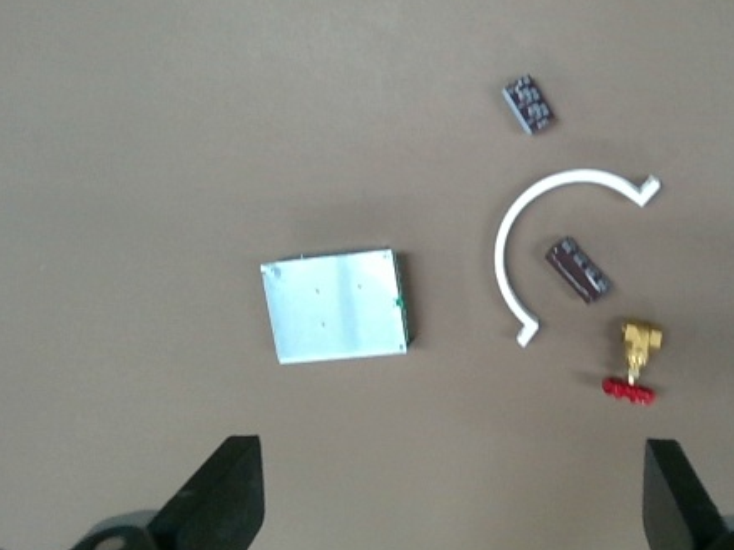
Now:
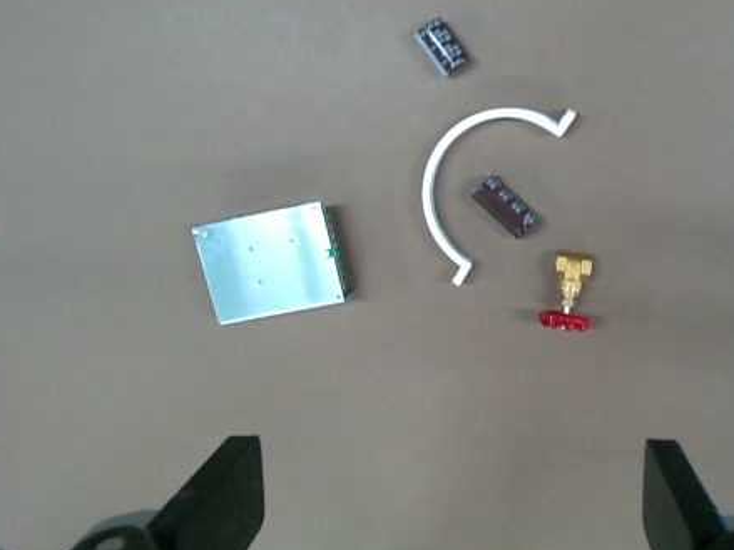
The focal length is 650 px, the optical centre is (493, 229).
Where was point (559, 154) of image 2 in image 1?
[638, 222]
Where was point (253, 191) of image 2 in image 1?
[323, 232]
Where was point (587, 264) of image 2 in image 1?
[657, 336]
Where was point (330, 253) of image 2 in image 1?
[396, 302]
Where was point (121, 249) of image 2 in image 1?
[186, 278]
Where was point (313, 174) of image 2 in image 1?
[384, 219]
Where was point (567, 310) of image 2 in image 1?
[632, 380]
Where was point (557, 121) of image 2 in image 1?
[639, 188]
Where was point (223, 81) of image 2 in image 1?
[303, 120]
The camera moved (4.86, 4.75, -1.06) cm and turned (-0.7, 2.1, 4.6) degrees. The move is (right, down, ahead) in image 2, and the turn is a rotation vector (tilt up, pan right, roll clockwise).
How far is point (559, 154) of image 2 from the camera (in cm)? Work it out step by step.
Match in image 1: (638, 222)
Lens distortion: small
Without the rotation = (638, 222) rotated by (0.7, -2.1, -4.6) degrees = (612, 204)
Shift in x = 612 − 559 = 53 px
Pixels from centre = 612 − 493 = 119 px
Depth = (focal length × move right − pixels from centre × move ahead) / shift = (650 × 4.86 − 119 × (-1.06)) / 53 = (3159 − (-126.14)) / 53 = 3285.14 / 53 = 62.0 cm
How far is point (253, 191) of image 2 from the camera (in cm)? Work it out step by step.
Match in image 1: (323, 232)
Lens distortion: small
Without the rotation = (323, 232) rotated by (0.7, -2.1, -4.6) degrees = (298, 239)
Shift in y = 239 − 191 = 48 px
Pixels from centre = 239 − 229 = 10 px
Depth = (focal length × move down − pixels from centre × move ahead) / shift = (650 × 4.75 − 10 × (-1.06)) / 48 = (3087.5 − (-10.6)) / 48 = 3098.1 / 48 = 64.5 cm
